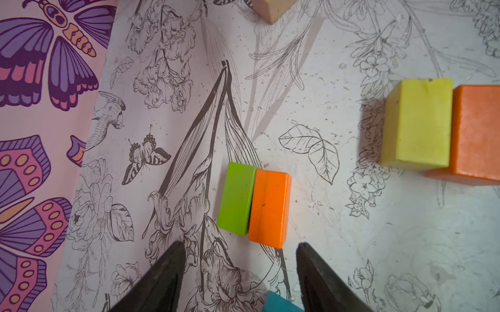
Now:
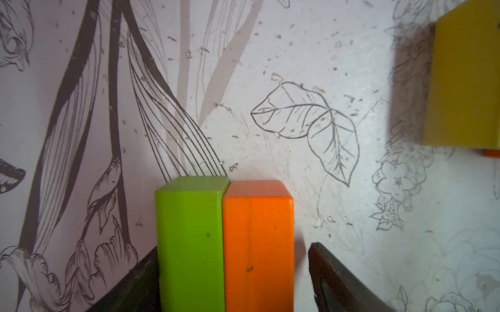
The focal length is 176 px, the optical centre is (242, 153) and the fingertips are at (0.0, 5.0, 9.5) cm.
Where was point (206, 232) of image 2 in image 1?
[245, 184]
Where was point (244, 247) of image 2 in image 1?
[262, 194]
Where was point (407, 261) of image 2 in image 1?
[373, 242]
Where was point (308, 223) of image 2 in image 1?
[305, 203]
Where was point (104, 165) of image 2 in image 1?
[204, 157]
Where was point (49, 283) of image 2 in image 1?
[166, 213]
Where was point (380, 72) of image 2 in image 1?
[353, 122]
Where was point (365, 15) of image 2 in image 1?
[344, 94]
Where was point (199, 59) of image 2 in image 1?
[257, 111]
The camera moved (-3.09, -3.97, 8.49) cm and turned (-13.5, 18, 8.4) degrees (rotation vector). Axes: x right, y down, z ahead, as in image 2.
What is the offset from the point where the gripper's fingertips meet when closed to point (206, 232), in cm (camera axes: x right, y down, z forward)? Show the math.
Match in image 1: (245, 184)
Lens distortion: small
With the camera's turn undone = (245, 184) rotated by (13.5, -18, -8.4) degrees = (190, 146)
Parallax in y = 146 - 232 = -86 px
Pixels from centre = 146 - 153 = -7 px
Depth = (focal length * move down - pixels from centre * move ahead) / parallax = (176 * (-3.97) - (-7) * 8.49) / (-86) = (-698.72 - (-59.43)) / (-86) = -639.29 / (-86) = 7.4 cm
Right of the camera = (x - centre x) * depth / focal length = (206 - 242) * 7.4 / 176 = -1.5 cm
Down from the camera = (y - centre y) * depth / focal length = (232 - 153) * 7.4 / 176 = 3.3 cm
From the fingertips = (right, down, depth) - fingertips = (-1.5, 3.3, 7.4) - (0.0, 5.0, 9.5) = (-1.5, -1.7, -2.1) cm
Between the fingers? no
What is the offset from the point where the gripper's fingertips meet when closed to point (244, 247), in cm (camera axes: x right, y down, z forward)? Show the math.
Match in image 1: (262, 194)
Lens distortion: small
With the camera's turn undone = (262, 194) rotated by (13.5, -18, -8.4) degrees = (209, 153)
Parallax in y = 153 - 247 = -94 px
Pixels from centre = 153 - 153 = 0 px
Depth = (focal length * move down - pixels from centre * move ahead) / parallax = (176 * (-3.97) - 0 * 8.49) / (-94) = (-698.72 - 0) / (-94) = -698.72 / (-94) = 7.4 cm
Right of the camera: about 0.1 cm
Down from the camera: about 3.8 cm
From the fingertips = (right, down, depth) - fingertips = (0.1, 3.8, 7.4) - (0.0, 5.0, 9.5) = (0.1, -1.2, -2.1) cm
Between the fingers? no
